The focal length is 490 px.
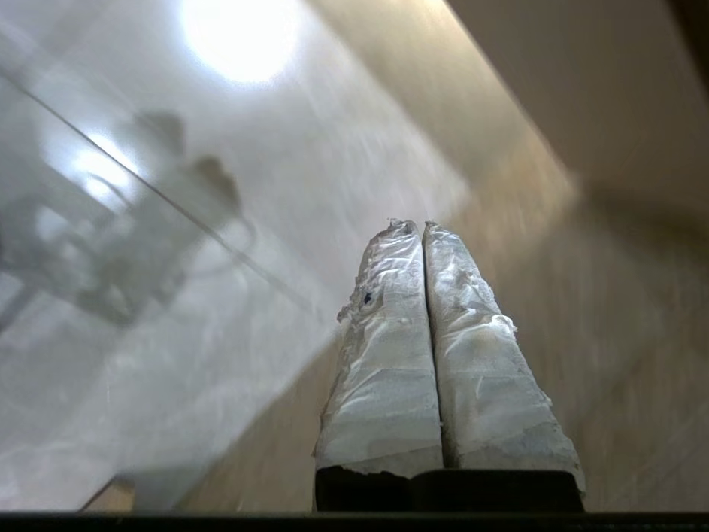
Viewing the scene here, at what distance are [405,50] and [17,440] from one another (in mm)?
812

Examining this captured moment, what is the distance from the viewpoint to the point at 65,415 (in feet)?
2.519

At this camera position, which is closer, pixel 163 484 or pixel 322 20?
pixel 322 20

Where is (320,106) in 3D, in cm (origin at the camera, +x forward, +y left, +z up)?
(63.6, 4.3, 20.9)

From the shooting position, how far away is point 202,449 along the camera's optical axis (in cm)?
86.1

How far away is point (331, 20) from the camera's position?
1.973ft

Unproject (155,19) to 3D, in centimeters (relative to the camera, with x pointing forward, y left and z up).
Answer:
(55.3, 22.3, 27.8)

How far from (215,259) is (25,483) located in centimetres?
50.0

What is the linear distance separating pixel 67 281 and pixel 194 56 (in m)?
0.356

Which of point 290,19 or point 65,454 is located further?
point 65,454

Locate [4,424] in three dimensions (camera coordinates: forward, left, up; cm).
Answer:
(74.6, 52.2, -23.8)

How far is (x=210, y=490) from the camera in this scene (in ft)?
2.713

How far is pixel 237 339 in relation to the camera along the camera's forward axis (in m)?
0.734

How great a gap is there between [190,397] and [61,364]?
19.5 cm

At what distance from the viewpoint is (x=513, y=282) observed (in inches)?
22.46

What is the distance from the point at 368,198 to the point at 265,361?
296mm

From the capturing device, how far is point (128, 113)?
0.580 m

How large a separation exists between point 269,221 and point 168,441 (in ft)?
1.445

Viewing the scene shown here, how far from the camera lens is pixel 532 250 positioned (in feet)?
1.858

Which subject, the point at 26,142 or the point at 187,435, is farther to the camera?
the point at 187,435

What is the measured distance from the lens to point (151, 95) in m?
0.580
